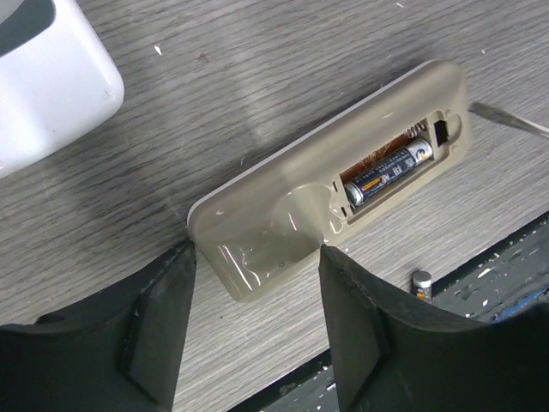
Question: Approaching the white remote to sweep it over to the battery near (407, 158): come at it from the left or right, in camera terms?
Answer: left

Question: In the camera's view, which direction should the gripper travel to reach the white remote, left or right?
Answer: left

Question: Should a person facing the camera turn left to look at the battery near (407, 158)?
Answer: yes

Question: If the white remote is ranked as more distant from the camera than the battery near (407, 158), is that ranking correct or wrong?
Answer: wrong

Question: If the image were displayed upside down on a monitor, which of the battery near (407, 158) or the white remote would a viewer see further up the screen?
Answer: the battery

